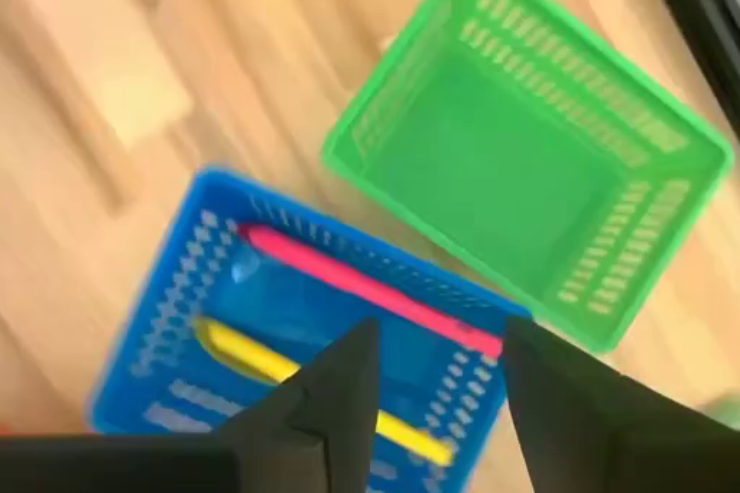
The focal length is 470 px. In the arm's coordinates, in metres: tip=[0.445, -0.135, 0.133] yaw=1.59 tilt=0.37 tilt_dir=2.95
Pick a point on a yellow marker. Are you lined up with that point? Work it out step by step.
Yellow marker: at (256, 356)
Going straight down, the gripper lands at: (410, 297)
Offset right in the image ≈ -0.071 m
Offset up in the image ≈ -0.030 m
Image right, in the arm's axes = (cos(yaw), sin(yaw)) = (cos(1.59), sin(1.59)) = (-0.019, 1.000)
Image up, in the arm's axes = (-sin(yaw), cos(yaw)) = (-1.000, -0.019)
Move = offset right · image right + offset up · image up = -0.071 · (-0.019, 1.000) + (-0.030) · (-1.000, -0.019) = (0.031, -0.070) m
Target = tip + move = (0.445, -0.135) + (0.031, -0.070) = (0.476, -0.205) m
Distance to move = √(0.031² + (-0.070)²) = 0.077 m
Lined up (within 0.02 m)? 0.077 ≥ 0.02, so no
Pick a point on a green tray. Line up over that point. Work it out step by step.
Green tray: at (529, 158)
Going straight down, the gripper lands at: (410, 297)
Offset right in the image ≈ 0.069 m
Offset up in the image ≈ 0.072 m
Image right, in the arm's axes = (cos(yaw), sin(yaw)) = (cos(1.59), sin(1.59)) = (-0.019, 1.000)
Image up, in the arm's axes = (-sin(yaw), cos(yaw)) = (-1.000, -0.019)
Move = offset right · image right + offset up · image up = 0.069 · (-0.019, 1.000) + 0.072 · (-1.000, -0.019) = (-0.073, 0.068) m
Target = tip + move = (0.445, -0.135) + (-0.073, 0.068) = (0.372, -0.067) m
Distance to move = √((-0.073)² + 0.068²) = 0.100 m
Lined up to begin with (within 0.02 m)? 0.100 ≥ 0.02, so no
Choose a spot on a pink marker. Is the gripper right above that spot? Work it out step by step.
Pink marker: at (362, 286)
Going straight down, the gripper lands at: (410, 297)
Offset right in the image ≈ -0.021 m
Offset up in the image ≈ 0.004 m
Image right, in the arm's axes = (cos(yaw), sin(yaw)) = (cos(1.59), sin(1.59)) = (-0.019, 1.000)
Image up, in the arm's axes = (-sin(yaw), cos(yaw)) = (-1.000, -0.019)
Move = offset right · image right + offset up · image up = -0.021 · (-0.019, 1.000) + 0.004 · (-1.000, -0.019) = (-0.004, -0.021) m
Target = tip + move = (0.445, -0.135) + (-0.004, -0.021) = (0.441, -0.156) m
Distance to move = √((-0.004)² + (-0.021)²) = 0.021 m
Lined up (within 0.02 m)? 0.021 ≥ 0.02, so no
